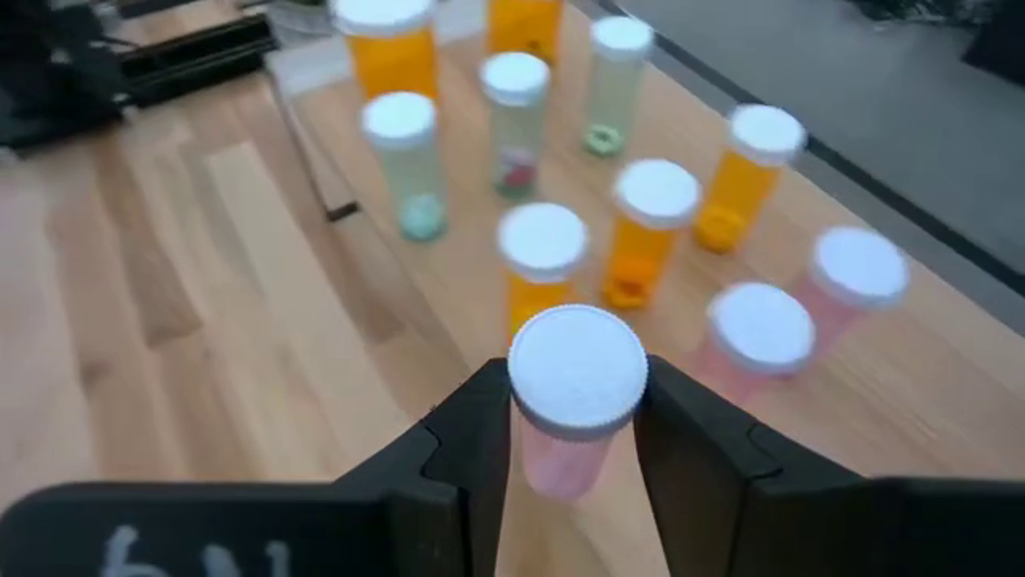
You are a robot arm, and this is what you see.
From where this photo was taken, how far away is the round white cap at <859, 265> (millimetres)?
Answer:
156
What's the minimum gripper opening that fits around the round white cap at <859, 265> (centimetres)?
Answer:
2.8
